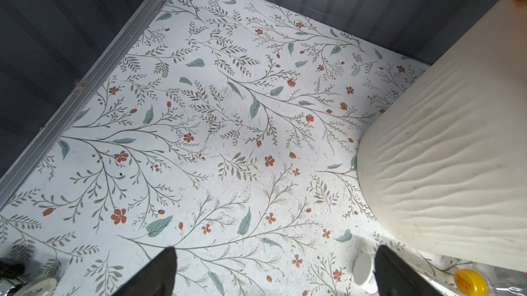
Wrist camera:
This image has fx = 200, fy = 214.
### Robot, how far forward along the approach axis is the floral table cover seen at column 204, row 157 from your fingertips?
19.8 cm

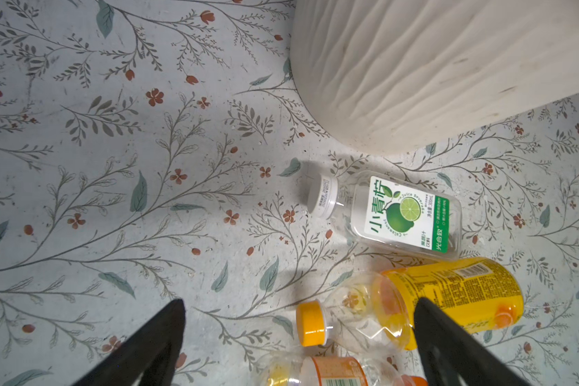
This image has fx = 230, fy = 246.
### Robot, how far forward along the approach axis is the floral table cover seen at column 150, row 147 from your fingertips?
15.2 cm

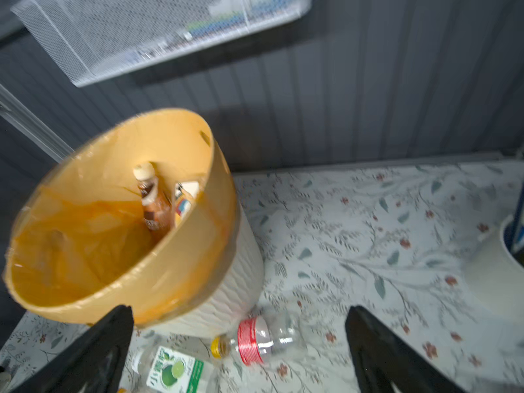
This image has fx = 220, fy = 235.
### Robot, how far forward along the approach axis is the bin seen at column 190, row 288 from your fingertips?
10.0 cm

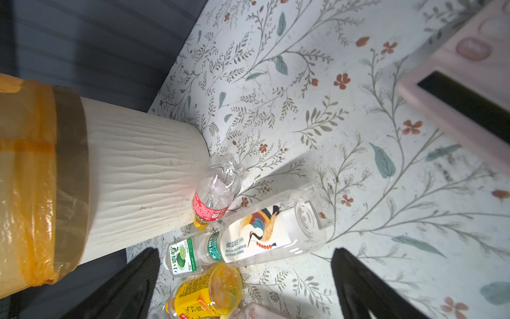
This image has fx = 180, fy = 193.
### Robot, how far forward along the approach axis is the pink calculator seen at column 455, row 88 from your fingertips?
6.6 cm

